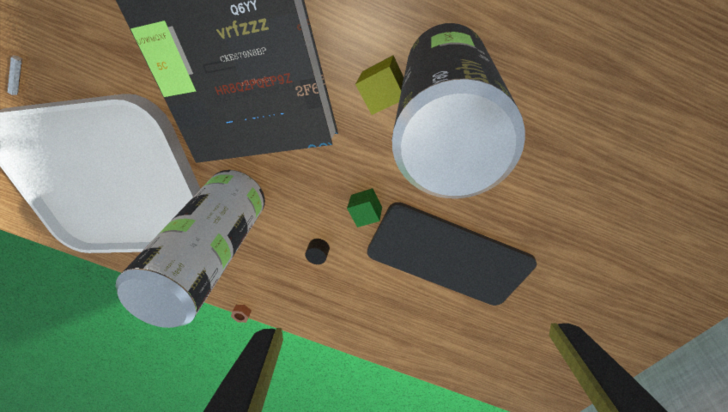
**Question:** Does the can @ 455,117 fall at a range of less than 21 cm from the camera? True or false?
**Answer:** true

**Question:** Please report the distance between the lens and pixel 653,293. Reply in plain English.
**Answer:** It's 34.8 cm away.

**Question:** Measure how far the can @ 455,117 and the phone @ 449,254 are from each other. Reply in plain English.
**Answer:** Around 21.9 cm, point to point.

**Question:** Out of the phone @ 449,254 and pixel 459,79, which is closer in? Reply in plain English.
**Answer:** Pixel 459,79, it seems.

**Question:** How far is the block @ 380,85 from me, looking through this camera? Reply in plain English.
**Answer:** 24.6 cm.

